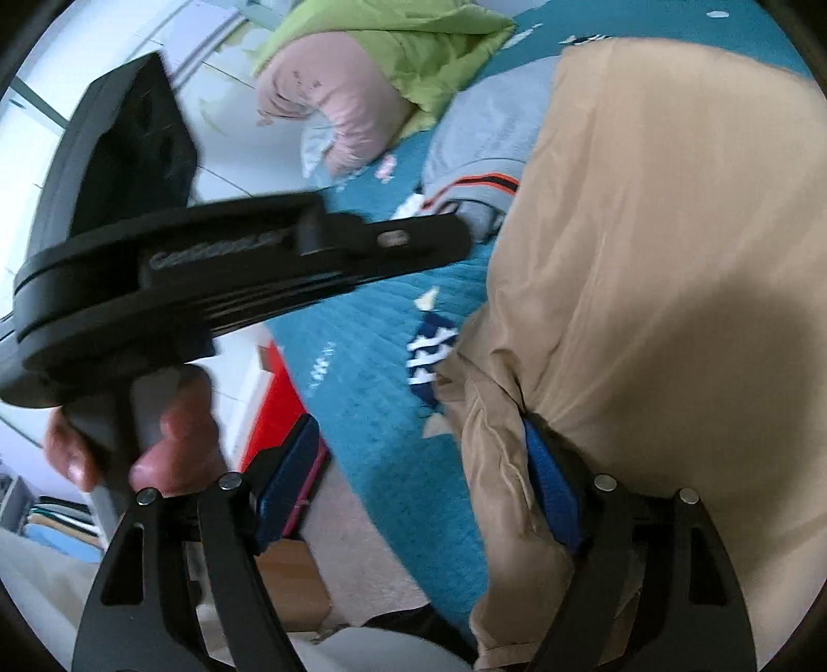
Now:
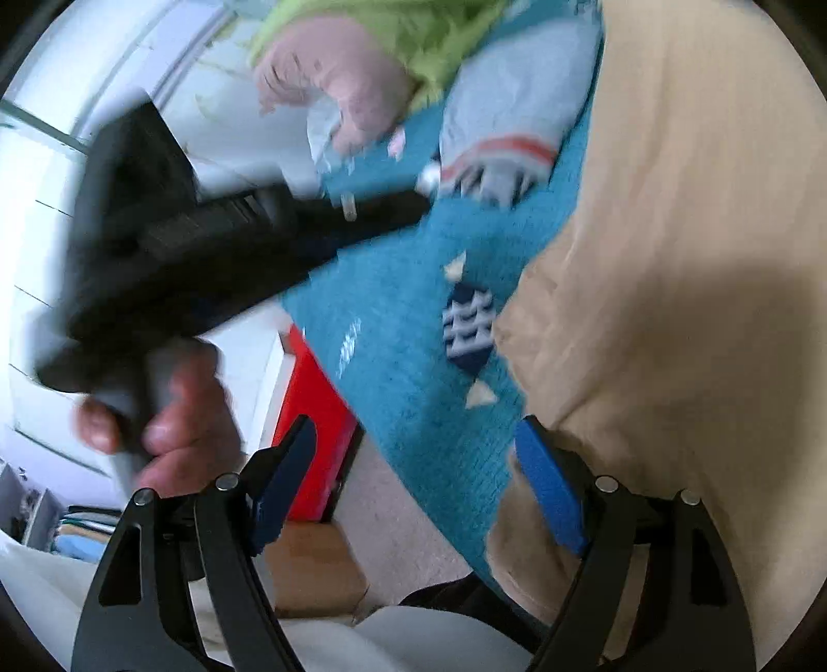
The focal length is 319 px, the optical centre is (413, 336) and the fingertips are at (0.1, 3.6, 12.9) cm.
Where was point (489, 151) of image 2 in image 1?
[467, 187]
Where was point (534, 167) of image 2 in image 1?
[506, 206]
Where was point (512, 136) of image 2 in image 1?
[490, 173]
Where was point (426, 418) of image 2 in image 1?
[387, 445]
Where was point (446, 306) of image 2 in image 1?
[413, 338]
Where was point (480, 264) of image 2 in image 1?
[450, 300]
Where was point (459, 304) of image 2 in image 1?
[425, 337]
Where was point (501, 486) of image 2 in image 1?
[450, 516]
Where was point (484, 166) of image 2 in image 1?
[460, 202]
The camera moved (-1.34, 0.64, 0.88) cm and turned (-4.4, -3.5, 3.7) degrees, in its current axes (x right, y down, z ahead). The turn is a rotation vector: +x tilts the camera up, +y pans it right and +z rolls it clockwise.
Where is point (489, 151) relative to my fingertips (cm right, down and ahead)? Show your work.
Same point in image 1: (467, 187)
Lens distortion: too large to triangulate
Estimated depth ≈ 25.9 cm
Right of the camera ≈ 7.2 cm
Down from the camera ≈ -17.4 cm
Offset = (right, down, depth) − fingertips = (7.2, -17.4, 25.9) − (0.1, 3.6, 12.9) = (7.1, -21.0, 13.0) cm
Would the fingertips close on that exact spot? no
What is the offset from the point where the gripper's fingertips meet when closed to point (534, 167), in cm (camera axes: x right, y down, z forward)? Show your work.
Same point in image 1: (506, 206)
Lens distortion: too large to triangulate
Estimated depth ≈ 23.7 cm
Right of the camera ≈ 10.6 cm
Down from the camera ≈ -14.8 cm
Offset = (right, down, depth) − fingertips = (10.6, -14.8, 23.7) − (0.1, 3.6, 12.9) = (10.5, -18.4, 10.8) cm
Would the fingertips close on that exact spot? no
